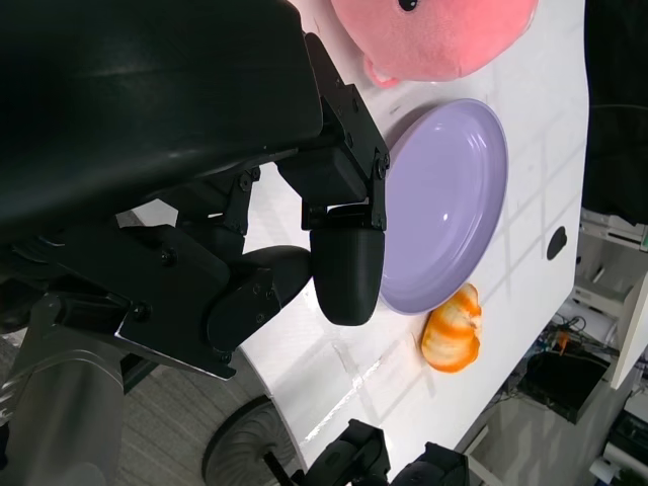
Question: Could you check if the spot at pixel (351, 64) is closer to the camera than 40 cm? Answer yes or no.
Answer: Yes.

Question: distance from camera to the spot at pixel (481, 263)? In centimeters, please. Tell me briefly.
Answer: The spot at pixel (481, 263) sits 50.8 cm from the camera.

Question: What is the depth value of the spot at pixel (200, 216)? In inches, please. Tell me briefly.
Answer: From the lens, the spot at pixel (200, 216) is about 4.8 in away.

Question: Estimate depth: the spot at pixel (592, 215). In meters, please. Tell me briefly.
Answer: The distance between the lens and the spot at pixel (592, 215) is 0.954 m.

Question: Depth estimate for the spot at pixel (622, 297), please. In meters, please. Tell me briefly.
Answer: The spot at pixel (622, 297) has a depth from the camera of 1.158 m.

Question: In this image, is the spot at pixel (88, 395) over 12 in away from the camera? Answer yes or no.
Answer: Yes.

